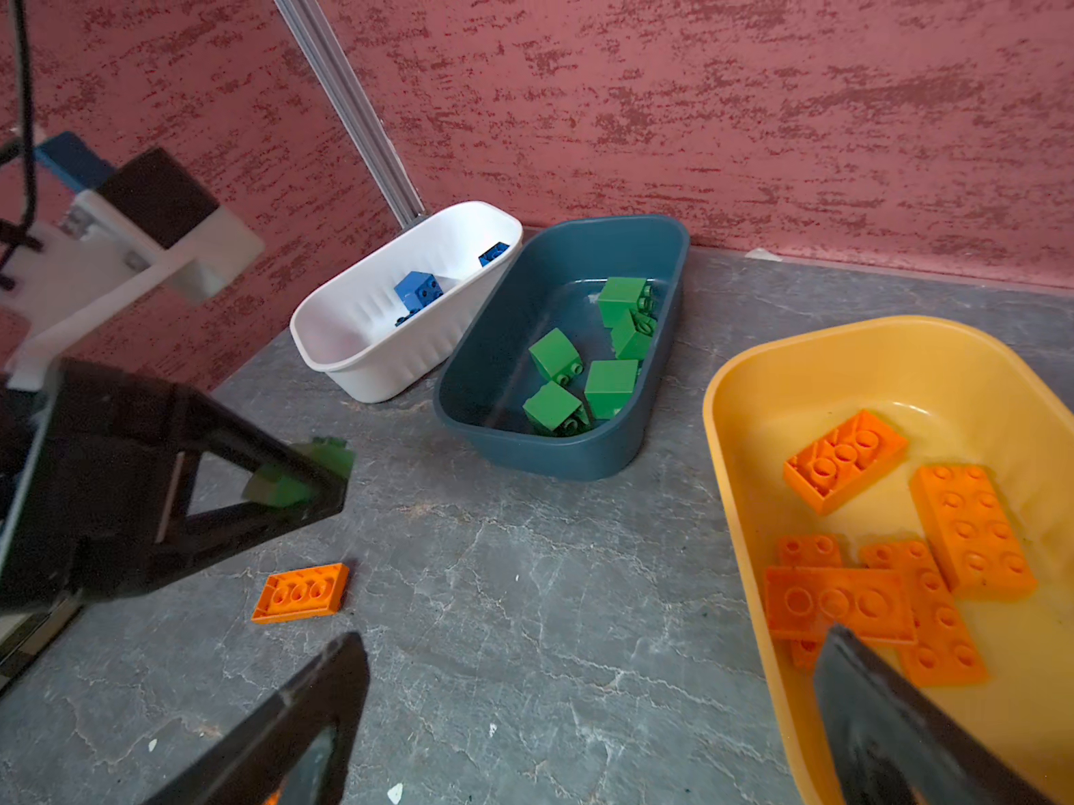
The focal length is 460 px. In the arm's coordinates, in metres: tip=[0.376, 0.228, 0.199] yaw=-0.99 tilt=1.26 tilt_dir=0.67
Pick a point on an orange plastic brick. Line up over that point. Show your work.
Orange plastic brick: at (969, 530)
Going straight down, the gripper lands at: (684, 786)
Offset right in the picture ~ 0.162 m
Offset up in the picture ~ 0.088 m
Picture right, in the arm's axes = (cos(yaw), sin(yaw)) = (cos(-0.99), sin(-0.99)) = (0.549, -0.836)
Picture up, in the arm's axes = (-sin(yaw), cos(yaw)) = (0.836, 0.549)
Move = offset right * picture right + offset up * picture up = 0.162 * (0.549, -0.836) + 0.088 * (0.836, 0.549) = (0.163, -0.087) m
New position = tip + move = (0.376, 0.228) + (0.163, -0.087) = (0.539, 0.141) m
Length of the move = sqrt(0.163**2 + (-0.087)**2) = 0.185 m
Already lined up (within 0.02 m)? 0.185 >= 0.02, so no
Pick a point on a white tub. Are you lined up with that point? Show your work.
White tub: at (368, 354)
Going straight down, the gripper lands at: (684, 786)
Offset right in the picture ~ -0.226 m
Offset up in the picture ~ 0.283 m
Picture right, in the arm's axes = (cos(yaw), sin(yaw)) = (cos(-0.99), sin(-0.99)) = (0.549, -0.836)
Picture up, in the arm's axes = (-sin(yaw), cos(yaw)) = (0.836, 0.549)
Move = offset right * picture right + offset up * picture up = -0.226 * (0.549, -0.836) + 0.283 * (0.836, 0.549) = (0.113, 0.344) m
New position = tip + move = (0.376, 0.228) + (0.113, 0.344) = (0.489, 0.572) m
Length of the move = sqrt(0.113**2 + 0.344**2) = 0.362 m
Lined up (within 0.02 m)? 0.362 >= 0.02, so no
